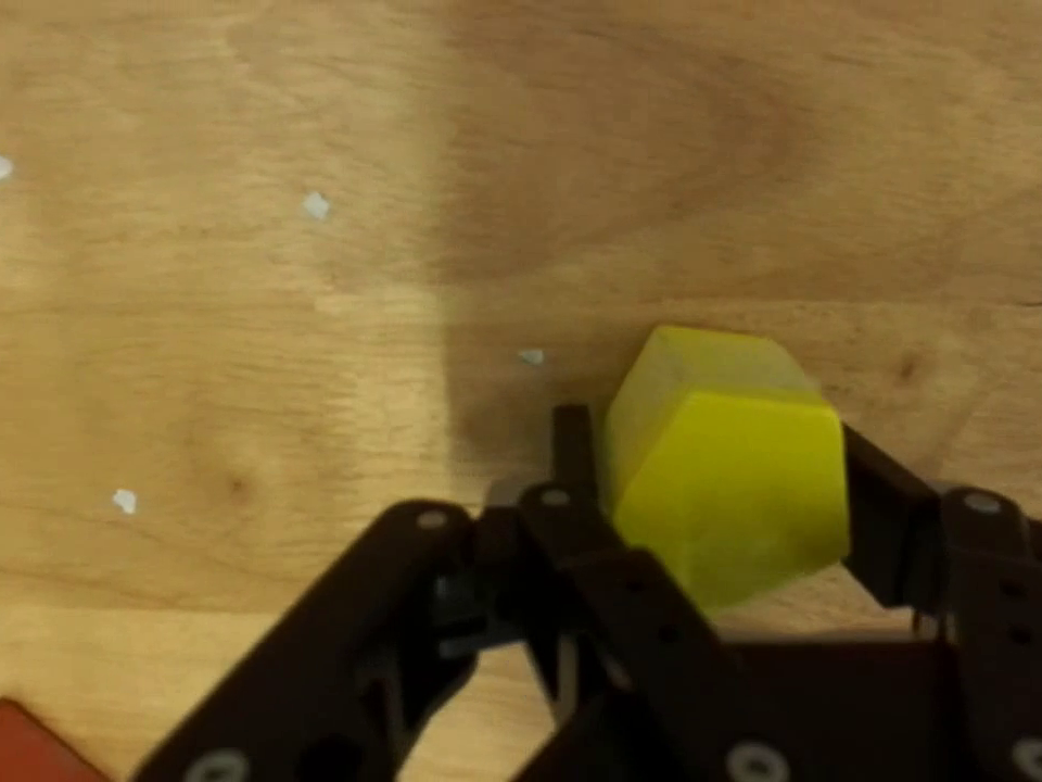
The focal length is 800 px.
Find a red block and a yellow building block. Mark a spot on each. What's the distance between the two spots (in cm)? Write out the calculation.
Red block: at (3, 749), depth ≈ 19.5 cm
Yellow building block: at (735, 478), depth ≈ 13.0 cm
Gap across the image ≈ 18.0 cm
Depth gap = 19.5 - 13.0 = 6.5 cm
Straight-line distance = sqrt(gap across the image^2 + depth gap^2) = sqrt(18.0^2 + 6.5^2) = 19.1 cm
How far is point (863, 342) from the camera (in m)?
0.16
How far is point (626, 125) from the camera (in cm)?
15.2
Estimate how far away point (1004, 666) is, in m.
0.08
